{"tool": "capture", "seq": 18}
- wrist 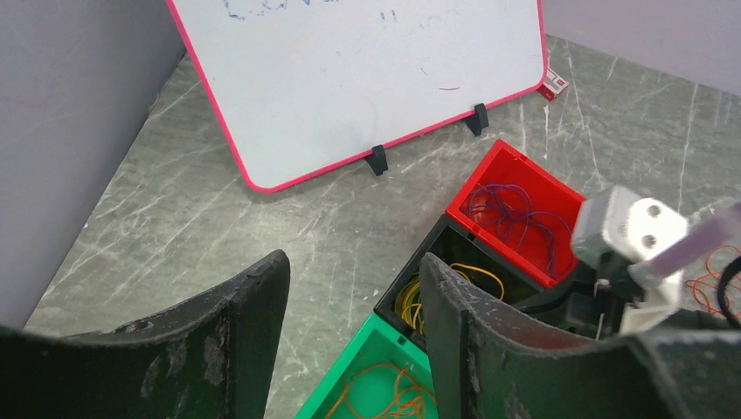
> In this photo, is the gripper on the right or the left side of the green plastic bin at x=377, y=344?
Left.
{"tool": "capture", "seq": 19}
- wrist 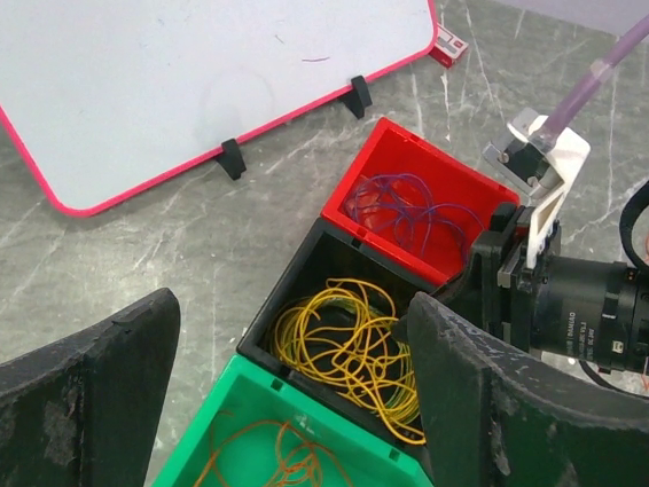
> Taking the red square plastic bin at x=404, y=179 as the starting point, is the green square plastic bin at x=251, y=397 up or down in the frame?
Down.
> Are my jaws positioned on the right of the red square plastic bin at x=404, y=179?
No.
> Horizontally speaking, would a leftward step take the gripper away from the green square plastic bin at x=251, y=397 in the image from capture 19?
No.
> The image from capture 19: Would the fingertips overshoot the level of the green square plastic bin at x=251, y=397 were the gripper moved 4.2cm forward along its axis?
No.
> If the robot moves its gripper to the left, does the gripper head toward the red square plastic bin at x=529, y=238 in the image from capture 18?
No.
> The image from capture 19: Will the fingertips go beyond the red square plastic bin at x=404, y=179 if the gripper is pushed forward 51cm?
Yes.
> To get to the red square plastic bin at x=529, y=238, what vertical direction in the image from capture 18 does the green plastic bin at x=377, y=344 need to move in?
Up.
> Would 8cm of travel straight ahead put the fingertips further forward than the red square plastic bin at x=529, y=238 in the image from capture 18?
No.
